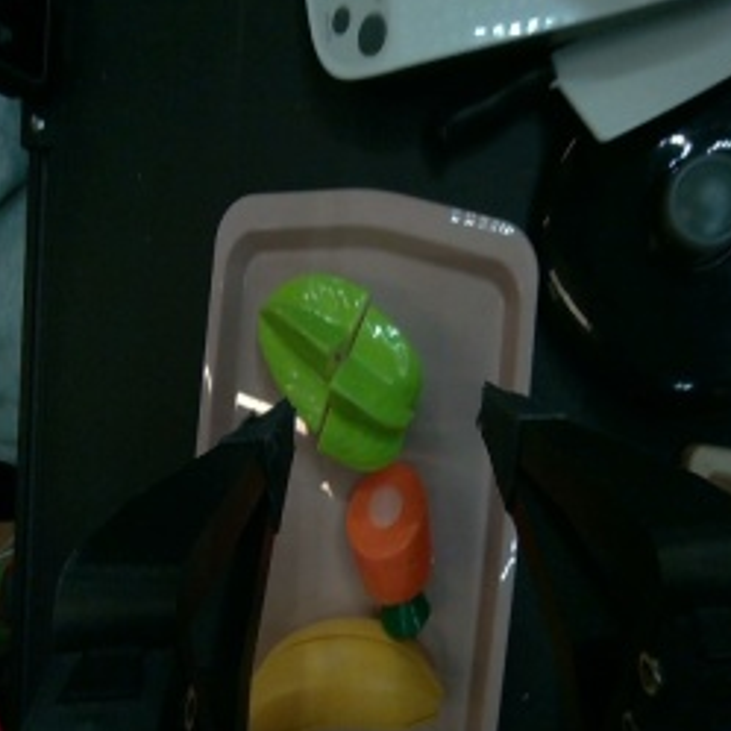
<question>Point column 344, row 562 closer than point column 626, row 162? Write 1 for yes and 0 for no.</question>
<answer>0</answer>
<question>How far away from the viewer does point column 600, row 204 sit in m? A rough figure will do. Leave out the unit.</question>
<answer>0.19</answer>
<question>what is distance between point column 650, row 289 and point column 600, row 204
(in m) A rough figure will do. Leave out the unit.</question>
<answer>0.03</answer>
